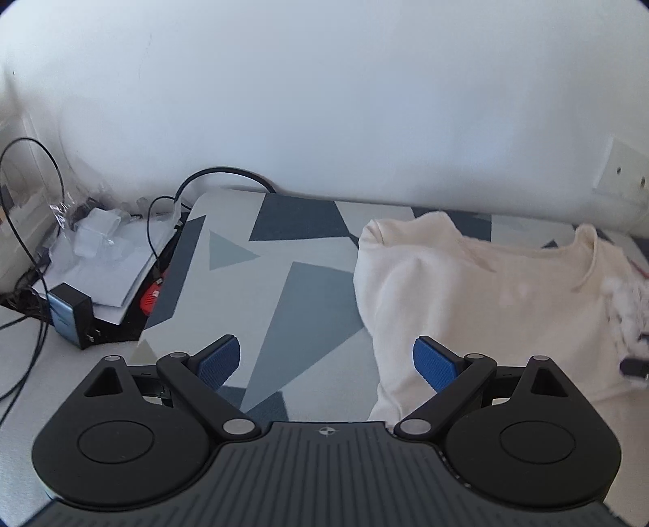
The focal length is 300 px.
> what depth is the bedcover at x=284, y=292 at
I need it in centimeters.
Its depth is about 28.1 cm.
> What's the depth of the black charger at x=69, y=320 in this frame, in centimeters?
Maybe 23.2 cm.
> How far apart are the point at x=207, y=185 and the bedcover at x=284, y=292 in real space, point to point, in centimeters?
I get 19.9 cm.
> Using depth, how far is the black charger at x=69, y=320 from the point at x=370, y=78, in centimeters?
41.2 cm
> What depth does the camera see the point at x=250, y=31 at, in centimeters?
I'd estimate 23.8 cm.
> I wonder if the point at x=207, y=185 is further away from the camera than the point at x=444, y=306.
Yes
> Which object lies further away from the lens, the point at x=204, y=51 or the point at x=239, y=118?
That would be the point at x=239, y=118.
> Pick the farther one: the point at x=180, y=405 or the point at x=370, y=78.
the point at x=370, y=78
